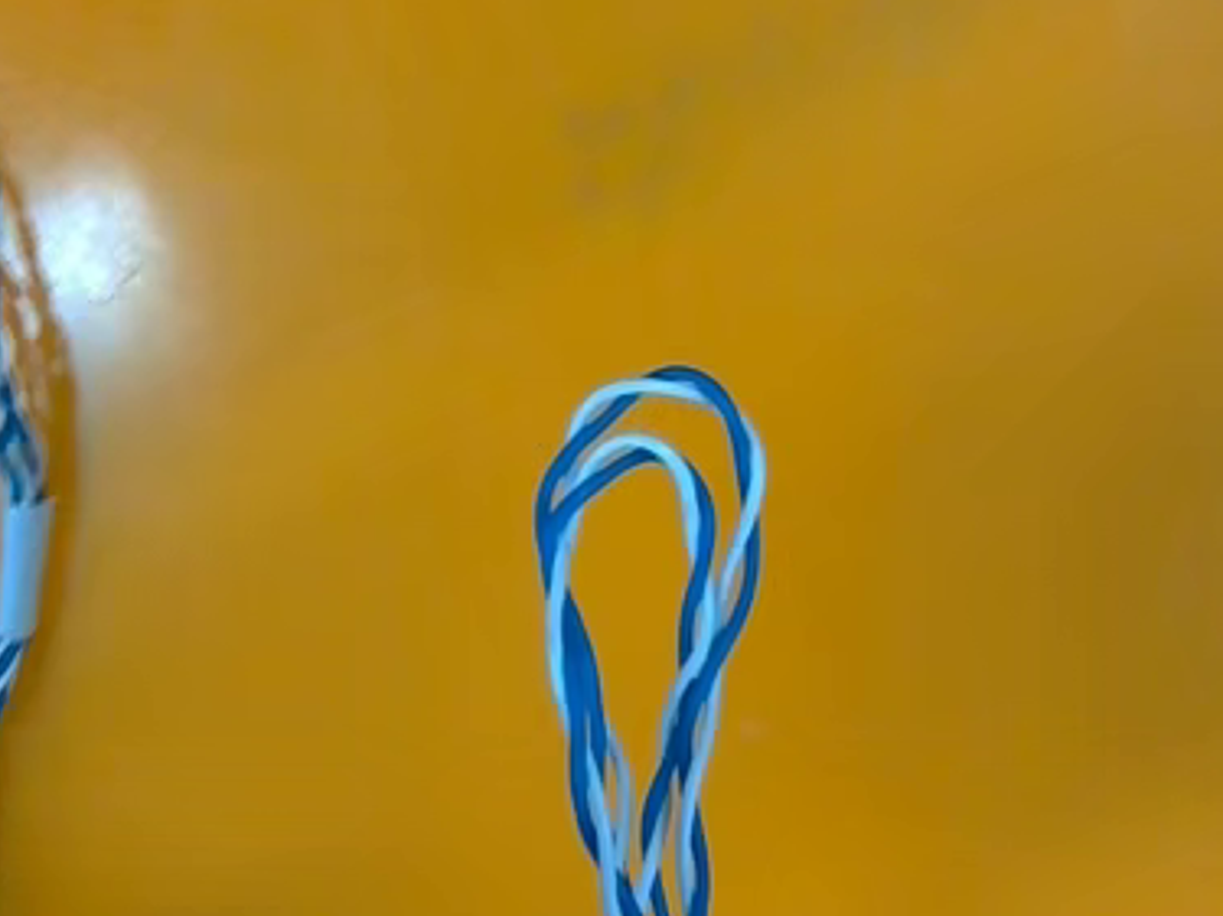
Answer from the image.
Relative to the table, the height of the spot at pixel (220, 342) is 0.0 in.
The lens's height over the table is 6.3 in.
